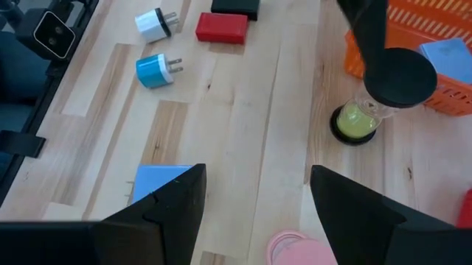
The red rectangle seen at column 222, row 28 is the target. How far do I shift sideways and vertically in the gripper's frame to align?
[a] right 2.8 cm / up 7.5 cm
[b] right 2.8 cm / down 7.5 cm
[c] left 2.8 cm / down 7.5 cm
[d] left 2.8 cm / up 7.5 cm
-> d
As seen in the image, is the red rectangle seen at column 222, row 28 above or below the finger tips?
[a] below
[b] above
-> b
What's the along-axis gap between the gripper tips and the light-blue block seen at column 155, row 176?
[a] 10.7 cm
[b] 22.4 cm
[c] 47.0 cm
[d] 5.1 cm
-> a
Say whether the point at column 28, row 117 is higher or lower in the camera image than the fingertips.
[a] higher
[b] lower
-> a
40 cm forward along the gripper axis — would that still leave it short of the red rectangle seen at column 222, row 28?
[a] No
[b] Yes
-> a
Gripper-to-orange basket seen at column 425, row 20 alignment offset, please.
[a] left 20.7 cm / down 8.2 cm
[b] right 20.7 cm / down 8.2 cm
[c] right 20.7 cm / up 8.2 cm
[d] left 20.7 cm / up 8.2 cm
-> c
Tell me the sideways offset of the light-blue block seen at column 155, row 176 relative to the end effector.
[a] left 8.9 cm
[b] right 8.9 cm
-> a
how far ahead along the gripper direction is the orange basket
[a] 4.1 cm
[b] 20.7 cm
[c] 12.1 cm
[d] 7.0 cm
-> b
